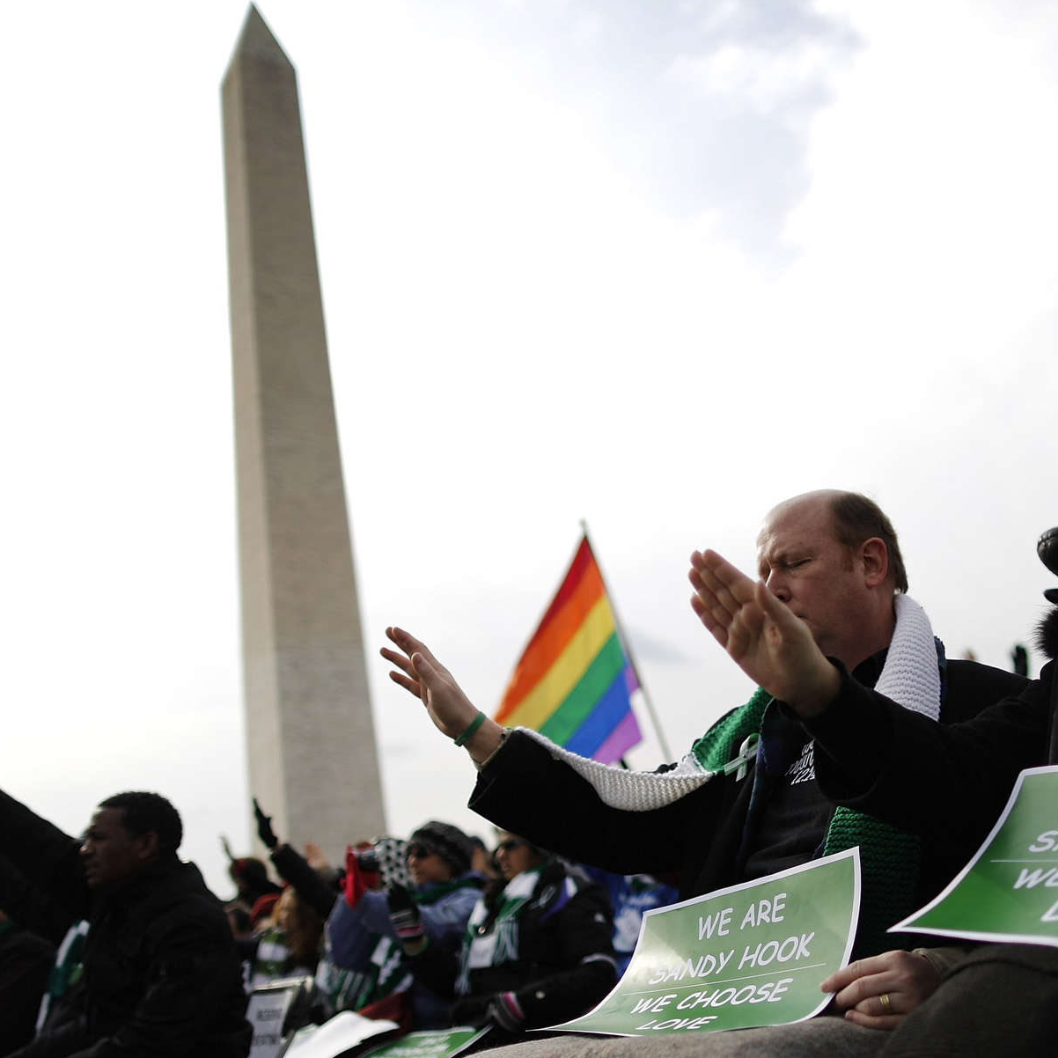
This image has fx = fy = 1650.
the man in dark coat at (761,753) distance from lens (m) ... 2.2
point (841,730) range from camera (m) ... 1.7
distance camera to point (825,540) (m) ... 2.3
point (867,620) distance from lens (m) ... 2.4
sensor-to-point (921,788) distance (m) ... 1.7
